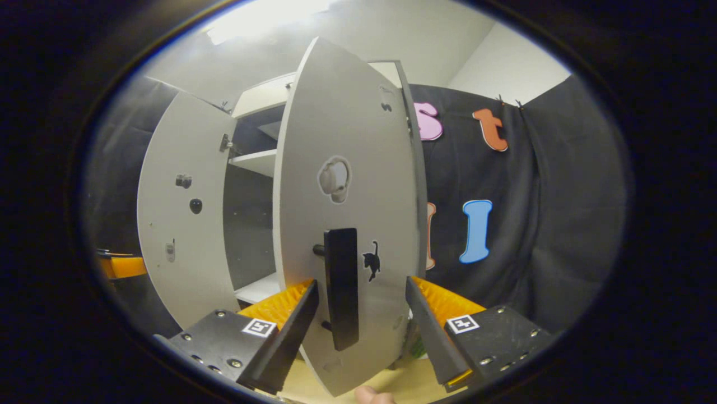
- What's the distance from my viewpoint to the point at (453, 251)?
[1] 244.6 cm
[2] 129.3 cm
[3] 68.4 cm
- 3
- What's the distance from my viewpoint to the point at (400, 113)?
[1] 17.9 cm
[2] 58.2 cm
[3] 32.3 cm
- 3
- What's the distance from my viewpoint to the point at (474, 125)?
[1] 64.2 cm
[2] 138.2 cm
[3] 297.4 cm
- 1
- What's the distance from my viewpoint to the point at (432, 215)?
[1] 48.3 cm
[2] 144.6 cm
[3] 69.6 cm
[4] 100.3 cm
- 3
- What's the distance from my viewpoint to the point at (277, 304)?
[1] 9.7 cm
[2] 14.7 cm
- 1
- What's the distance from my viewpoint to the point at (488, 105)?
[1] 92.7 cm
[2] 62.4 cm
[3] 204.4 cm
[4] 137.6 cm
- 2
